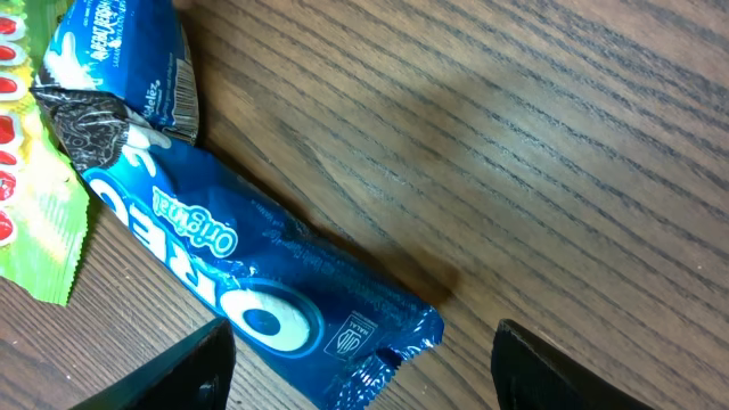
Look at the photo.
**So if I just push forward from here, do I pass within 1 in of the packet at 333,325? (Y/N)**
Y

